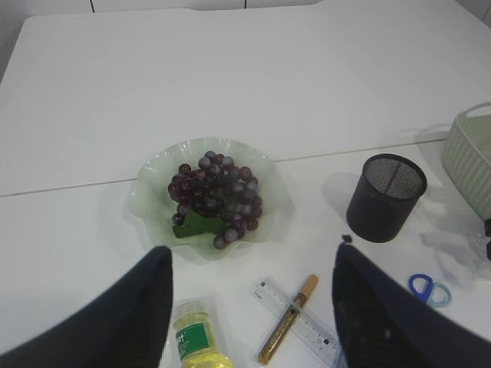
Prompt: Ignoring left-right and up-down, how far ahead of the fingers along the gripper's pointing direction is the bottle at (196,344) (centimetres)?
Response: 20.6 centimetres more.

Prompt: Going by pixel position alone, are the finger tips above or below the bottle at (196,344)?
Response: The finger tips appear above the bottle at (196,344) in the photo.

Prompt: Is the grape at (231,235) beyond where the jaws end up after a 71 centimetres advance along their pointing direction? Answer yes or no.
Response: no

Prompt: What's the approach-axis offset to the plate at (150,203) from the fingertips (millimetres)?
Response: 388 millimetres or so.

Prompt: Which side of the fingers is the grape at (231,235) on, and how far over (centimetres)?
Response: For the grape at (231,235): 2.4 centimetres left.

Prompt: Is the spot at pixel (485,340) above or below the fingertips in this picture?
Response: In the picture, the spot at pixel (485,340) is below the fingertips.

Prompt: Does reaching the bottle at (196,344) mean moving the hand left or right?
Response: Should be left.

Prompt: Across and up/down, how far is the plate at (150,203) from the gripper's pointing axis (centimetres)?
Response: It's 14.2 centimetres left and 16.5 centimetres down.

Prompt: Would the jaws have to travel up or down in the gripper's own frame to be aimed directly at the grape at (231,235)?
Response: Shift down.

